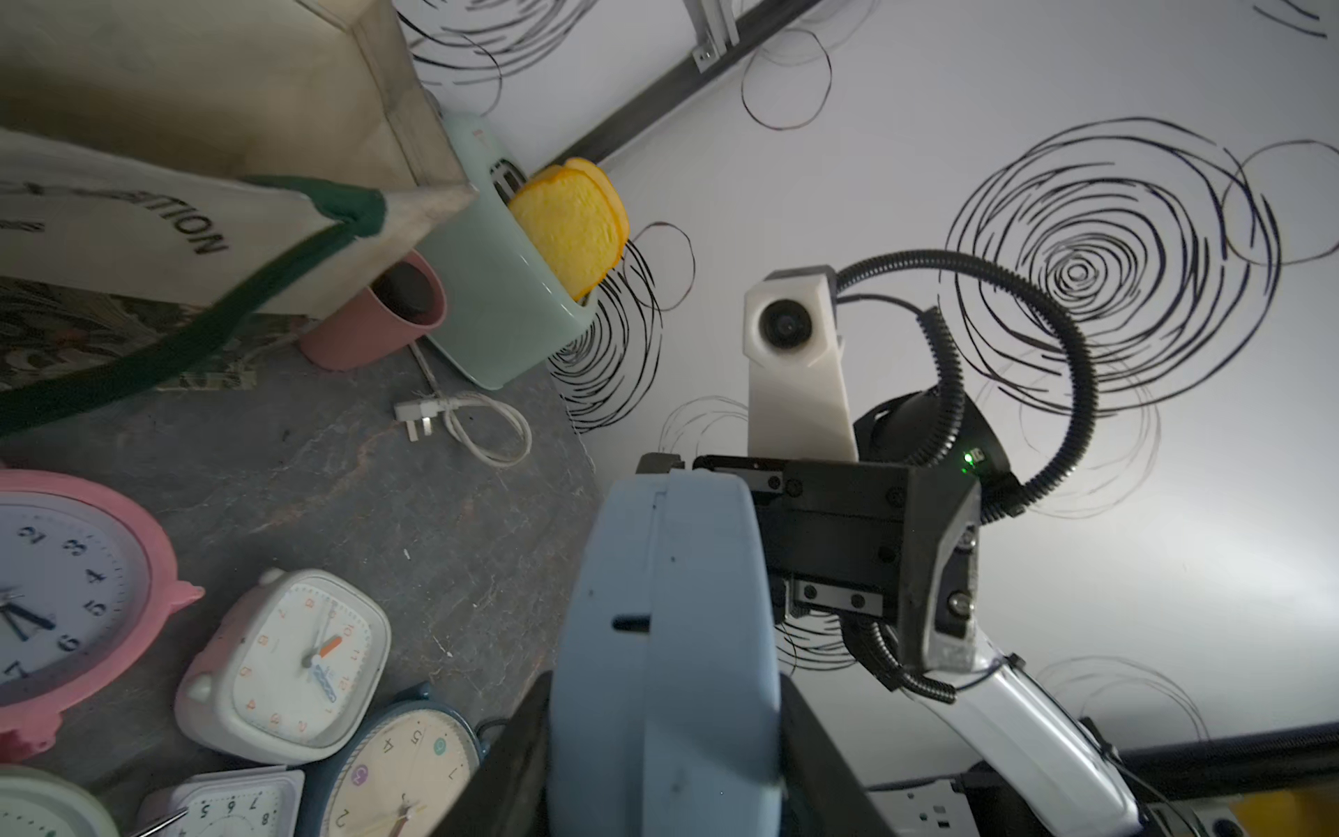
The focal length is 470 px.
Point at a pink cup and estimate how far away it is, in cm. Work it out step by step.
Location: (385, 319)
Edge pixels: (320, 366), (439, 279)
Size in the image = sqrt((439 - 320)^2 + (366 - 279)^2) = 147 px
Real size: about 11.9 cm
Distance = focal length * real size / size in the image = 470 * 11.9 / 147 = 38.0 cm
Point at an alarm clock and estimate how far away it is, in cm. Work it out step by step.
Location: (667, 651)
Edge pixels: (558, 653), (775, 653)
Size in the image = 775 - 558 = 217 px
Real size: about 3.8 cm
Distance = focal length * real size / size in the image = 470 * 3.8 / 217 = 8.2 cm
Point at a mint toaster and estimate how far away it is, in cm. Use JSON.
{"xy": [499, 312], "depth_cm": 48.1}
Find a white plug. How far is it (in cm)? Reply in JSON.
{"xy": [422, 415], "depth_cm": 43.9}
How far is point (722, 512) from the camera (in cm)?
10.8
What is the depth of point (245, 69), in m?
0.259
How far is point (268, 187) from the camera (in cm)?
17.8
